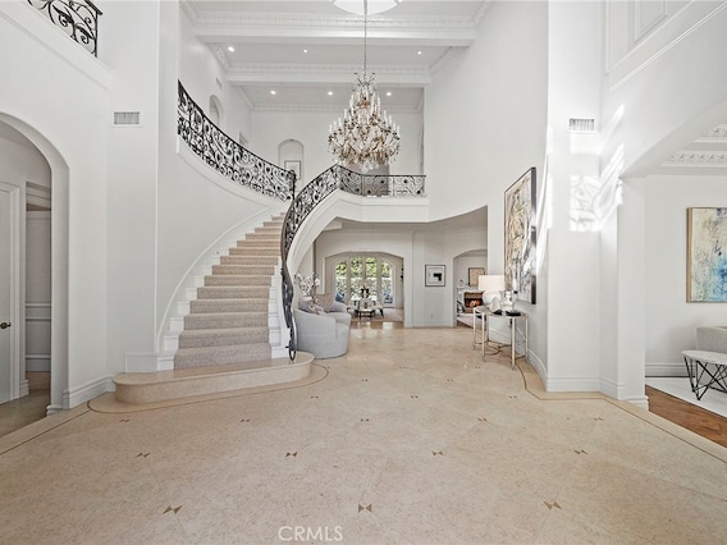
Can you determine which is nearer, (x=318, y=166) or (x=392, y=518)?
(x=392, y=518)

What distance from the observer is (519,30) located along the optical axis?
229 inches

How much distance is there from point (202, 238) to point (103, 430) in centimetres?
370

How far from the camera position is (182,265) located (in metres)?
5.70

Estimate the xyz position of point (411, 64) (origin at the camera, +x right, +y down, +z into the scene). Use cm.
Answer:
(133, -573, 981)

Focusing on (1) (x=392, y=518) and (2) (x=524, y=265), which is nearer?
(1) (x=392, y=518)

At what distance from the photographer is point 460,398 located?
13.6ft

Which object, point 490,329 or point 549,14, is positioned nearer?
point 549,14

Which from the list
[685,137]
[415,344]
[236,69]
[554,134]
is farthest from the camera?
[236,69]

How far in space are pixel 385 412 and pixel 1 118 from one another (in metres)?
4.64

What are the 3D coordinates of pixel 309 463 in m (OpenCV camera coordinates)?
(-0.42, 1.48, 2.76)

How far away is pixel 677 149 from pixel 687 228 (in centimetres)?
276

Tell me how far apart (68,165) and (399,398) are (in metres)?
4.53

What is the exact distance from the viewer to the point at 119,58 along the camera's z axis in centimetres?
452

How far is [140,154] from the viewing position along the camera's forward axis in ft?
14.8

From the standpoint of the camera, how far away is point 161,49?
470cm

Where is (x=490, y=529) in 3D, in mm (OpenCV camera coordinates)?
(737, 1483, 2047)

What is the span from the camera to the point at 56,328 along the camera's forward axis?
4.00 m

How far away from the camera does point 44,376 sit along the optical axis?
17.8ft

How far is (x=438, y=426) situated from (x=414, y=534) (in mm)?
1456

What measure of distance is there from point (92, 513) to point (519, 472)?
2.83 metres

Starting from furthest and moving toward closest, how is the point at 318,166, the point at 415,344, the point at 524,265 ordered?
the point at 318,166 → the point at 415,344 → the point at 524,265

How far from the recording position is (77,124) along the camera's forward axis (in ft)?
13.4
